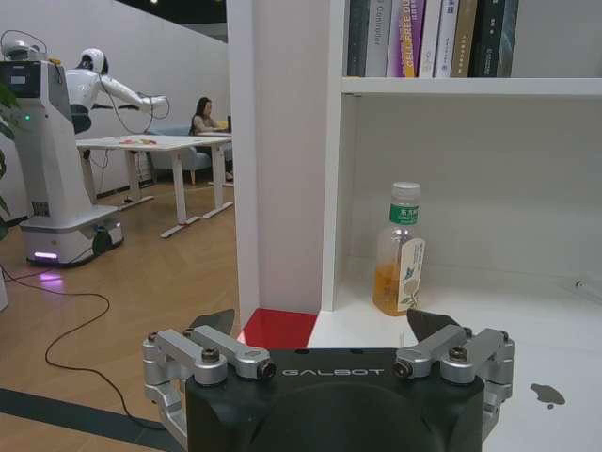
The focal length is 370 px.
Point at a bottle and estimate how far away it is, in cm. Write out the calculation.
Position in the image: (400, 253)
Edge pixels: (392, 315), (409, 181)
Apparent size = √((409 − 392)² + (315 − 181)²) = 135 px
Physical size ≈ 20.5 cm
Distance = focal length × physical size / apparent size = 370 × 20.5 / 135 = 56.2 cm
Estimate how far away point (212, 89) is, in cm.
589.7
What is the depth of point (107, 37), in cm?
400.9
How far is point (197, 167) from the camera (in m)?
4.796
